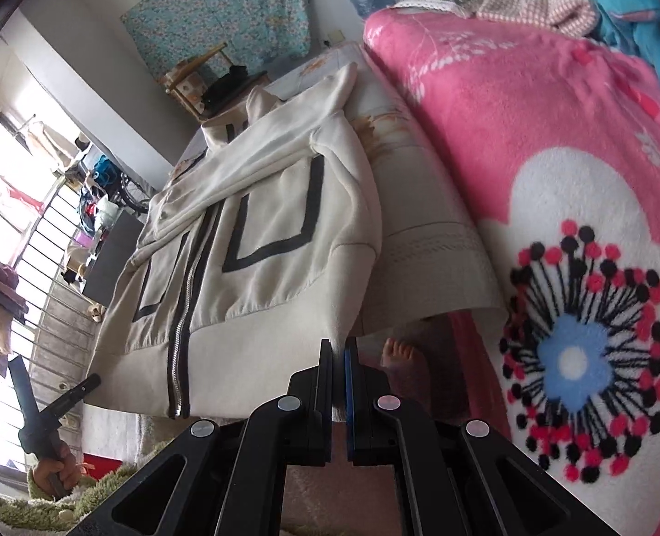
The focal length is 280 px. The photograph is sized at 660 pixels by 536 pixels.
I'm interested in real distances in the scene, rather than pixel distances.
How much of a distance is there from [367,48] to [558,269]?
2.332ft

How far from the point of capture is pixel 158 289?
34.6 centimetres

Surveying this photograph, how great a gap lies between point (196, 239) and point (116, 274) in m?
1.441

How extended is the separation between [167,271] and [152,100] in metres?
1.925

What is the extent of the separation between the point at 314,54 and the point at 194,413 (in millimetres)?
2079

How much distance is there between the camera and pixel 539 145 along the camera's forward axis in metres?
0.140

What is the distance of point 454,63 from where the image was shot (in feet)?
0.788

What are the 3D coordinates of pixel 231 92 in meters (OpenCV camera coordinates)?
(-0.528, -0.929, 1.216)

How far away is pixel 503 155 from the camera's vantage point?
0.161 m

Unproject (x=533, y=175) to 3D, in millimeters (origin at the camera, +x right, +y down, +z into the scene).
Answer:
(128, -61, 138)

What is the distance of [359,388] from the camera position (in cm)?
8.9

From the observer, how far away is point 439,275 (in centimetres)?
15.7

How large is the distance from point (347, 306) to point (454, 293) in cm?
6.3

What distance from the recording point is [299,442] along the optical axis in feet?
0.222

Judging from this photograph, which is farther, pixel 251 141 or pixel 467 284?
pixel 251 141

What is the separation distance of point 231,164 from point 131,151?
167.1 cm

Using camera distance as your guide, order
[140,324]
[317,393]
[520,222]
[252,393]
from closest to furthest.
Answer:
1. [317,393]
2. [520,222]
3. [252,393]
4. [140,324]

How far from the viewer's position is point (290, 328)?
0.195m

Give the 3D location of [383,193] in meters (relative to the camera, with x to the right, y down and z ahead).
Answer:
(0.040, -0.057, 0.207)

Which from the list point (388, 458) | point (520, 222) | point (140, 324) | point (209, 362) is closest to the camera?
point (388, 458)

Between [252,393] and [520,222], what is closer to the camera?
[520,222]

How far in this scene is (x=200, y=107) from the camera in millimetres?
1414

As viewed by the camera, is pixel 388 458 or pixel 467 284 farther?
pixel 467 284
